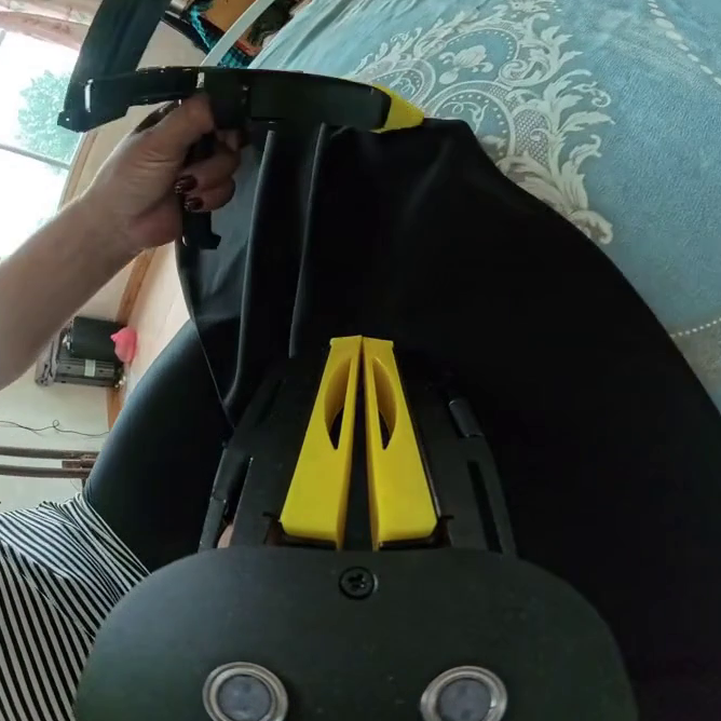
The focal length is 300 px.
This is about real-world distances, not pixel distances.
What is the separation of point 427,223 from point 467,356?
0.314 ft

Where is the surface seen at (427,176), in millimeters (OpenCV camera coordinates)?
(50, -136, 197)

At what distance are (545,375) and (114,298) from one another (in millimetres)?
4257

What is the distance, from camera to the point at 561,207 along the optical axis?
15.8 cm

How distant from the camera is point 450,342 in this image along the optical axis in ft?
0.636

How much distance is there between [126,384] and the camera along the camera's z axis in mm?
3020

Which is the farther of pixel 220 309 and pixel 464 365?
pixel 220 309

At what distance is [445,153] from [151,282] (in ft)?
11.723

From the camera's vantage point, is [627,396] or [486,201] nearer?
[627,396]

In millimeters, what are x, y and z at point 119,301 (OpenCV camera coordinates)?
(-2984, -701, 2998)

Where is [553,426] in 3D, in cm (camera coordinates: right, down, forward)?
(11.3, 4.0, 15.5)

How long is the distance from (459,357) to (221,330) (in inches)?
10.36

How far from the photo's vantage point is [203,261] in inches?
14.55

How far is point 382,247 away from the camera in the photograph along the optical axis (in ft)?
0.715

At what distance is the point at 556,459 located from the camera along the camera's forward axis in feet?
0.500

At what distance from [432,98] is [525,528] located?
0.364 m

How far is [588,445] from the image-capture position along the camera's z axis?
142 mm

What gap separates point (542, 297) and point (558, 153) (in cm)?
11.3

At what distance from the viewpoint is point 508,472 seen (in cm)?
16.7

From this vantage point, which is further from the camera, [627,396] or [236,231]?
[236,231]

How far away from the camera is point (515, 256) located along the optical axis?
6.77 inches

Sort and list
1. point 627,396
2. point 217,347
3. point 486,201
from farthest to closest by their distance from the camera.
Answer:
point 217,347 → point 486,201 → point 627,396

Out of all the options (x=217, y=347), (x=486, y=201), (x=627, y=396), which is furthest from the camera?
(x=217, y=347)
